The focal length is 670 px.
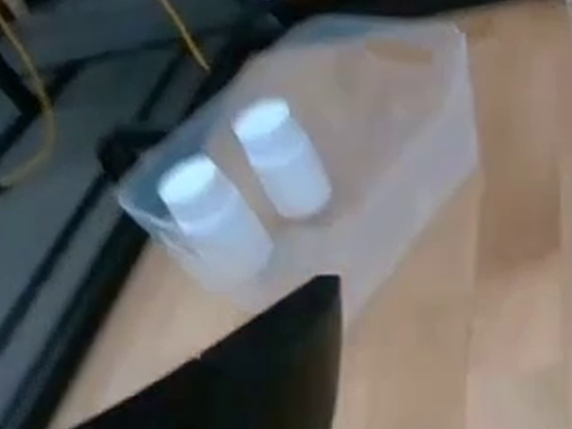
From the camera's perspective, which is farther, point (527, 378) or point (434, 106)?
point (434, 106)

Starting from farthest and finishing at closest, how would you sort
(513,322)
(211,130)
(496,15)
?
1. (496,15)
2. (211,130)
3. (513,322)

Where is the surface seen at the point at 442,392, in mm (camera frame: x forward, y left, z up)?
(310, -75, -84)

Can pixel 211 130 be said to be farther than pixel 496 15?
No

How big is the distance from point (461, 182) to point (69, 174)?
6.994 ft

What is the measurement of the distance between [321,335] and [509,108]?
1.277 feet

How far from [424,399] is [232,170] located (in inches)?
7.93

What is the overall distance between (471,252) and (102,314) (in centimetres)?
24.2

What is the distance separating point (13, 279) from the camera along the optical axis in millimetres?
2032

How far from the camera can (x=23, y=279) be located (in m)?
2.01

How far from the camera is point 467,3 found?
0.55 m

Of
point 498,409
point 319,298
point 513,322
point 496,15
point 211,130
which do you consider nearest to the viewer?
point 319,298

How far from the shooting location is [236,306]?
1.336 feet

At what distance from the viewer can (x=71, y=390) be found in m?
0.42

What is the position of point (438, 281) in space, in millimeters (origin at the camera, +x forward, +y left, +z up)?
(359, -84, -37)

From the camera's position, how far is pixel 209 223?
1.284 ft

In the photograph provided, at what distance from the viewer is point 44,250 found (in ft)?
6.83

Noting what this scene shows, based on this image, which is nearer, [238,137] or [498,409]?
[498,409]

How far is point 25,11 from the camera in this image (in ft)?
11.90

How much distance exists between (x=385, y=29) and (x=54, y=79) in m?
2.87

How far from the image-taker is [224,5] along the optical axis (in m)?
2.75

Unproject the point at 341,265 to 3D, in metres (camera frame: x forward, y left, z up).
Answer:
(0.360, -0.031, -0.027)

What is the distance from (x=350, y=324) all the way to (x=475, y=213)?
9.9 cm
